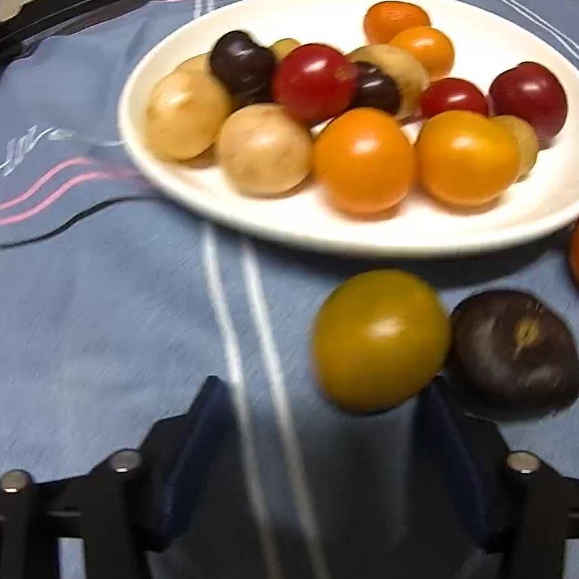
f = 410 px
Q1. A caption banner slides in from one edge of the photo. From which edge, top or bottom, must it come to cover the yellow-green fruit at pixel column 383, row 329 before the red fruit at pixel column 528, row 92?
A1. bottom

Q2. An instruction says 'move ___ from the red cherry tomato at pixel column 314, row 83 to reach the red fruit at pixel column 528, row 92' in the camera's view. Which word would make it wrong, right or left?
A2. left

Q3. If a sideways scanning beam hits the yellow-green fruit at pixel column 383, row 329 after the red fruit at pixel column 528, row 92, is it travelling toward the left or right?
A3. left

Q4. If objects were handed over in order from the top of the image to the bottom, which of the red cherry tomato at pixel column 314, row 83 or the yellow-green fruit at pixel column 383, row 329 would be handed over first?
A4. the red cherry tomato

